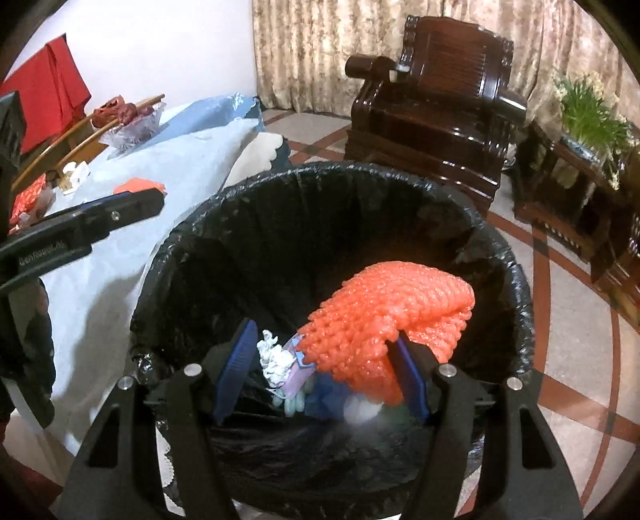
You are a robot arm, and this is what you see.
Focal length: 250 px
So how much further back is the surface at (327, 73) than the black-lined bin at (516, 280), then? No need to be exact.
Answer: ~146 centimeters.
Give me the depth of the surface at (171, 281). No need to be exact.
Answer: ~19 centimeters.
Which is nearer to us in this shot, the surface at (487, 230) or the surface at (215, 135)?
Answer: The surface at (487, 230).
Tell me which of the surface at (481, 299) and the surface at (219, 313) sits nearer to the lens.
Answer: The surface at (481, 299).
